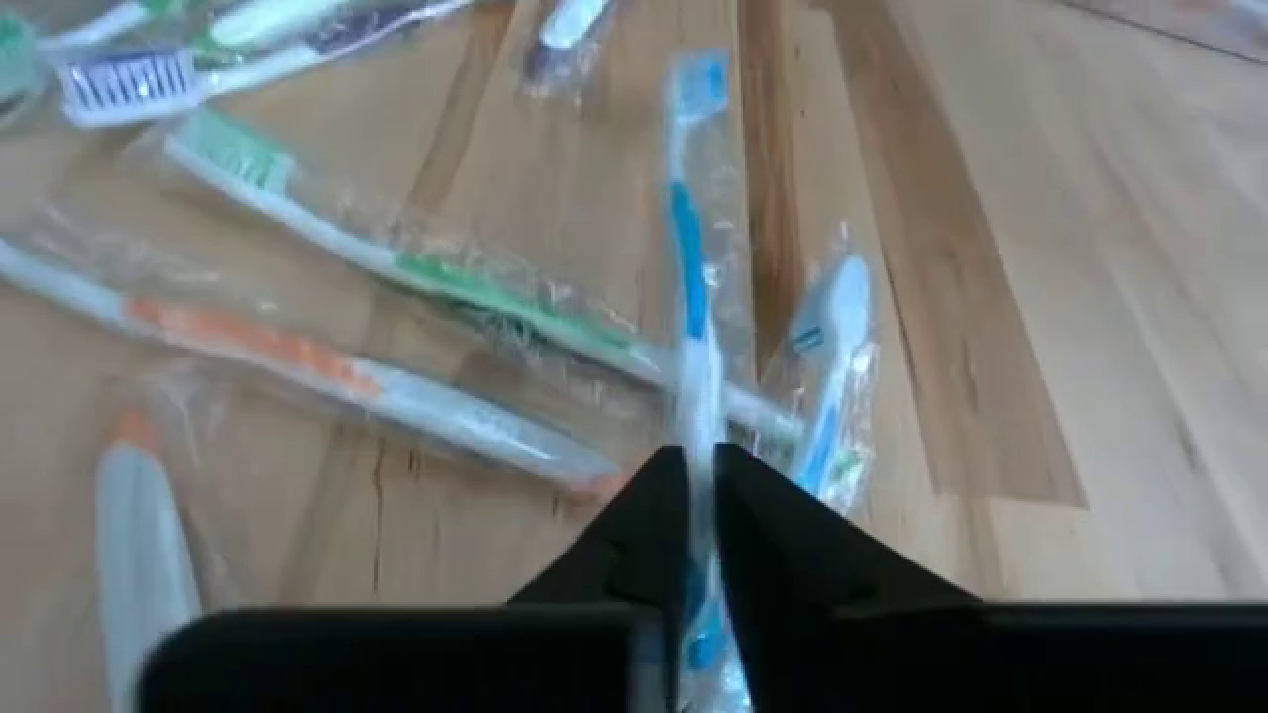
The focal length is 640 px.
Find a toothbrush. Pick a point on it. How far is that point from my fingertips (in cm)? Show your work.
Where the fingertips would meet: pixel (708, 464), depth ≈ 10.9 cm
Toothbrush: pixel (147, 587), depth ≈ 10.9 cm
Ahead = object depth - fingertip depth = 10.9 - 10.9 = 0.0 cm
Right of the fingertips ≈ -9.7 cm
Down from the fingertips ≈ 2.2 cm
Distance = √(ahead² + right² + down²) = √(0.0² + (-9.7)² + 2.2²) = 9.9 cm
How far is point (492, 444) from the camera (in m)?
0.134
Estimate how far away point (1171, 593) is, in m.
0.152
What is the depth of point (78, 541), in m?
0.113
